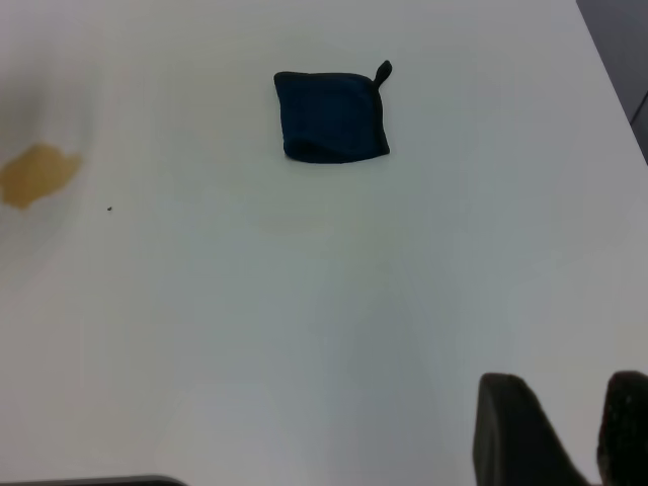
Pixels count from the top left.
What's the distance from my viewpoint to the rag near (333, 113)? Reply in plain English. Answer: The distance from the camera to the rag near (333, 113) comes out to 63.2 centimetres.
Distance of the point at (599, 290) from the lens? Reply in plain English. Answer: Relative to the camera, the point at (599, 290) sits at a depth of 53.4 centimetres.
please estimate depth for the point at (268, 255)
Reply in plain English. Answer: The range from the camera to the point at (268, 255) is 55.3 centimetres.
